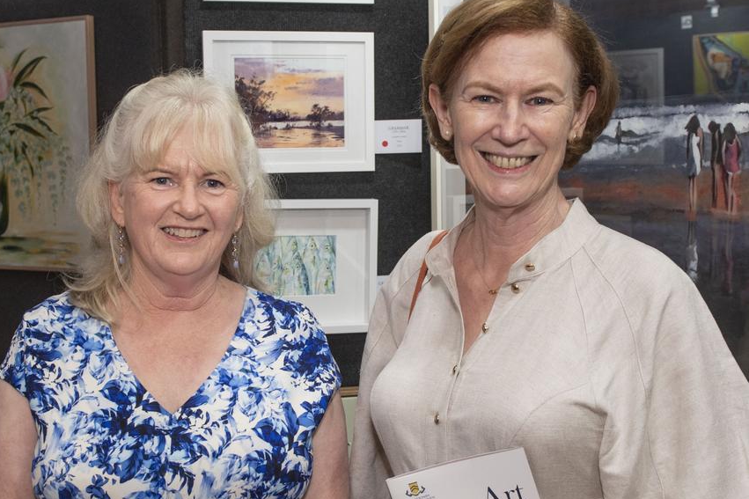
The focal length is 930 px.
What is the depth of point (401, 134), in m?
2.922
